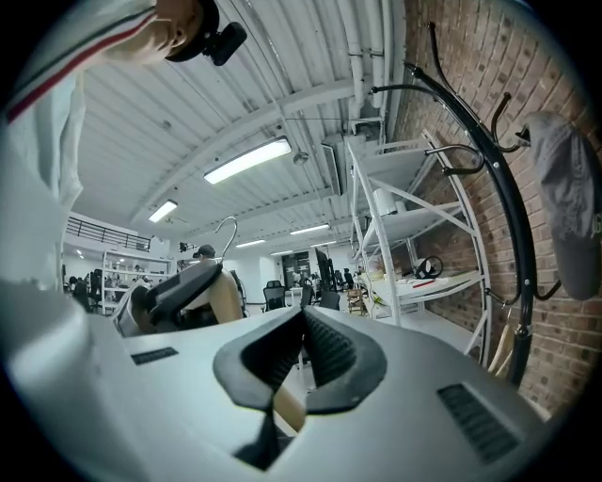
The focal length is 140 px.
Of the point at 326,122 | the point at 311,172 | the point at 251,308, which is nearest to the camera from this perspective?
the point at 326,122

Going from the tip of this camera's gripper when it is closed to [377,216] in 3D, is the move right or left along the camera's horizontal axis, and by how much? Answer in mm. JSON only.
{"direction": "right", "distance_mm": 406}

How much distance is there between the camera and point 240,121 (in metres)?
1.245

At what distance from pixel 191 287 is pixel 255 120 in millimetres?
1686

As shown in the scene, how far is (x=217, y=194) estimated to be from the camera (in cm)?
259.3

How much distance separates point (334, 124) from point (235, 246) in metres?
4.353

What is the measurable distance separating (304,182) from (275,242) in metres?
2.322

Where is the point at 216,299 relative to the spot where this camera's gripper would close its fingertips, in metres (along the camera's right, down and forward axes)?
(-0.106, 0.028, 0.058)

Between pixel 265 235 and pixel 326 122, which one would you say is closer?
pixel 326 122

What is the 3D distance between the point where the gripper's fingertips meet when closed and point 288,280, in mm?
4517

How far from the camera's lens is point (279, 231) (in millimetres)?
4469

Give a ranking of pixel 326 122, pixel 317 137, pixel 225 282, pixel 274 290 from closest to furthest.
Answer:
1. pixel 225 282
2. pixel 326 122
3. pixel 317 137
4. pixel 274 290

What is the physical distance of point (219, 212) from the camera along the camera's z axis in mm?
3300

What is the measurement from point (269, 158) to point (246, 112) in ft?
1.989

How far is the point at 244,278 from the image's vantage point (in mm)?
4296

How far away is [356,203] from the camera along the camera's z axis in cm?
143.0

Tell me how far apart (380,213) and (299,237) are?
3.491 m

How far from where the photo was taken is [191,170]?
1779 millimetres

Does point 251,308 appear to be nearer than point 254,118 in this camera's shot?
No

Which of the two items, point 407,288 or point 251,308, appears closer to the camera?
point 407,288

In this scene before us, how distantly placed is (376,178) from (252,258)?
414.9 centimetres

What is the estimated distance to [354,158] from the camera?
32.15 inches

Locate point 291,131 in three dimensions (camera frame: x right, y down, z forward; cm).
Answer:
(-12.5, -121.3, 137.6)

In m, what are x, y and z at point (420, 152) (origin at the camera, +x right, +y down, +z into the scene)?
(0.844, -0.614, 0.746)

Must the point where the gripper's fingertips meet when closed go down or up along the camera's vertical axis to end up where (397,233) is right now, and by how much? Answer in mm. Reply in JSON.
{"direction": "up", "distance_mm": 100}

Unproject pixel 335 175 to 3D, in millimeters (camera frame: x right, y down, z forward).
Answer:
(523, -1007, 2112)

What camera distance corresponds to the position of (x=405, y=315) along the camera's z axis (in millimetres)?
1313
